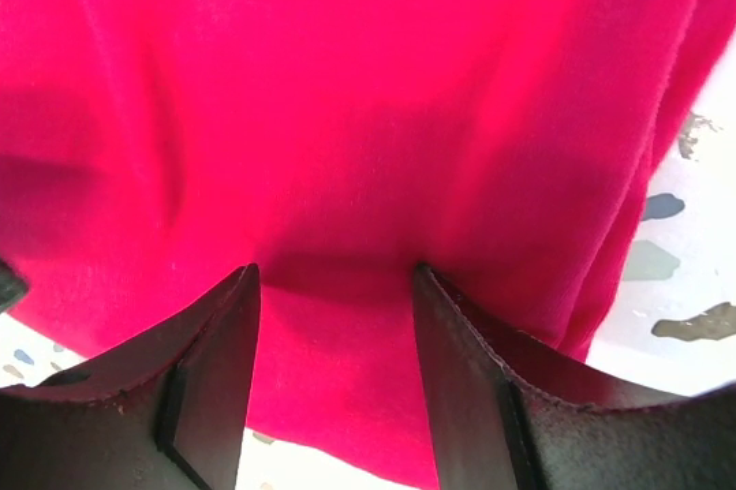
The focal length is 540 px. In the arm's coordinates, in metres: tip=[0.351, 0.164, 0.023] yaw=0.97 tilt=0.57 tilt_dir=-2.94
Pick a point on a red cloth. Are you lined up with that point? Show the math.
Red cloth: pixel (163, 83)
Spot straight below the gripper: (335, 278)
Offset right in the image ≈ -0.047 m
Offset up in the image ≈ 0.050 m
Image right, in the arm's axes = (cos(yaw), sin(yaw)) = (cos(0.97), sin(0.97)) = (0.565, 0.825)
Image up, in the arm's axes = (-sin(yaw), cos(yaw)) = (-0.825, 0.565)
Move = offset right · image right + offset up · image up = -0.047 · (0.565, 0.825) + 0.050 · (-0.825, 0.565) = (-0.068, -0.011) m
Target = tip + move = (0.351, 0.164) + (-0.068, -0.011) = (0.283, 0.153) m
Length of the move = √((-0.068)² + (-0.011)²) = 0.069 m
Lined up (within 0.02 m)? 0.069 ≥ 0.02, so no
